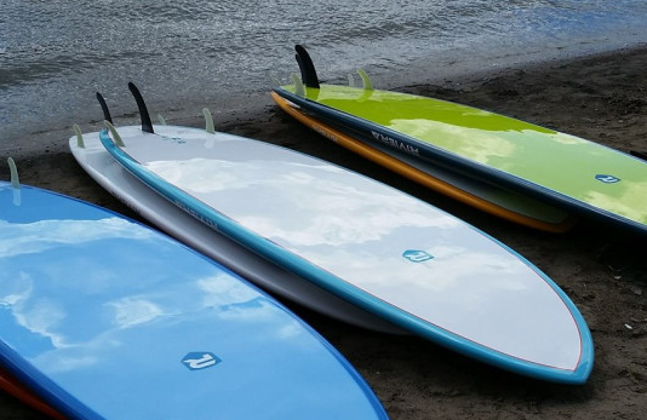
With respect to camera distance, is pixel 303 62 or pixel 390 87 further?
pixel 390 87

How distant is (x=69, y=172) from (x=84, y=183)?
23cm

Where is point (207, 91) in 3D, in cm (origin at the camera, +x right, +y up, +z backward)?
(-92, 95, -728)

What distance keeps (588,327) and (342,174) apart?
1.58m

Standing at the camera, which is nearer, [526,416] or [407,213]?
[526,416]

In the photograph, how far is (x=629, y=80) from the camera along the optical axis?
6928 mm

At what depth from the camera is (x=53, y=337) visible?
10.3 ft

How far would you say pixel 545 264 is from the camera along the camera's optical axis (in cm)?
430

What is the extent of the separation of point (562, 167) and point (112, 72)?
434 cm

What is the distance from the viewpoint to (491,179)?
4657 millimetres

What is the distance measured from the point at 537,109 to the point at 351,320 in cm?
325

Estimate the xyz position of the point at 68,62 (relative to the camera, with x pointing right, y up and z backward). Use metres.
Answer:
(-2.16, 1.25, -7.80)

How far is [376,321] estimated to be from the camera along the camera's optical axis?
3671mm

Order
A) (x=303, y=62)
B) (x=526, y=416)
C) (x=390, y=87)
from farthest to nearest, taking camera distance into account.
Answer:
(x=390, y=87) > (x=303, y=62) > (x=526, y=416)

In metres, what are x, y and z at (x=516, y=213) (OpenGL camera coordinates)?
(1.00, -0.02, -4.61)

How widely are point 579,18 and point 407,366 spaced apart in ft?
22.6

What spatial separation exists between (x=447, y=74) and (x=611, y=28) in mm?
2490

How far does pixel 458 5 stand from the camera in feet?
31.3

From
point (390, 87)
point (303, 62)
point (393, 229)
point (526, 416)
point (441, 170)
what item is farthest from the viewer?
point (390, 87)

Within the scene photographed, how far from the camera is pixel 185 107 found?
6.96m

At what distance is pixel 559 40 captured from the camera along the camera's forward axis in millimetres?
8668

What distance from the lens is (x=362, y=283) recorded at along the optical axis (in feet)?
11.9
